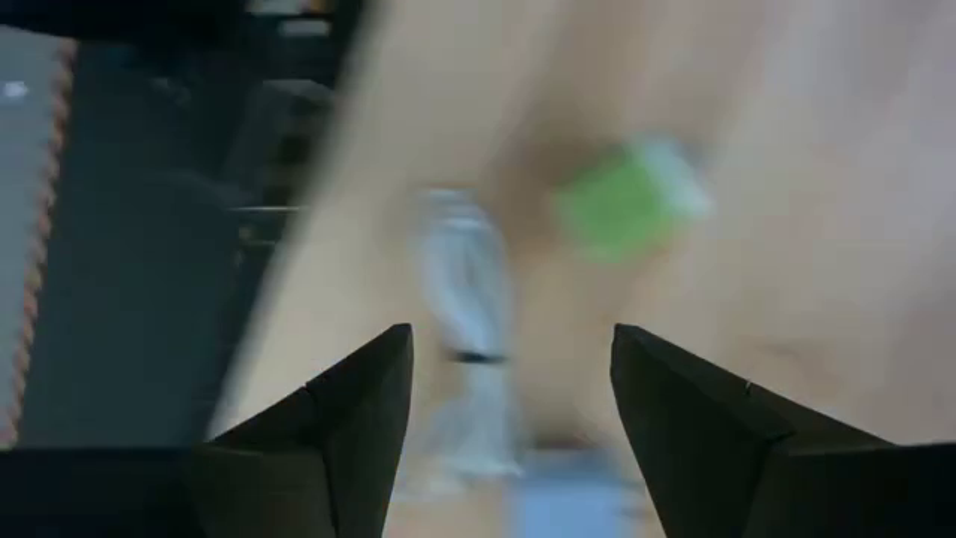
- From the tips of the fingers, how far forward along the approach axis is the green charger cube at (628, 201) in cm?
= 7.7
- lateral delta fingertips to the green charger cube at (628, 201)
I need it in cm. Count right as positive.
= +4.4
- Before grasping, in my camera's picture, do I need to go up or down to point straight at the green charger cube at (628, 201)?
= up
